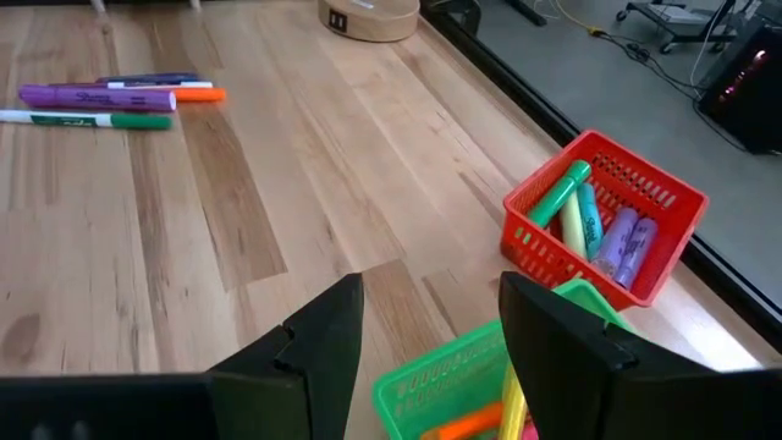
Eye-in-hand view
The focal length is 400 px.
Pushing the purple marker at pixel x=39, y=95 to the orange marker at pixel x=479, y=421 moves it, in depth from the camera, closer
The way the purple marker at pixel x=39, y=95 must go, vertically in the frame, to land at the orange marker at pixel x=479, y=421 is down.
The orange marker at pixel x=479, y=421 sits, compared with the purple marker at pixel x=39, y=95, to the right in the photo.
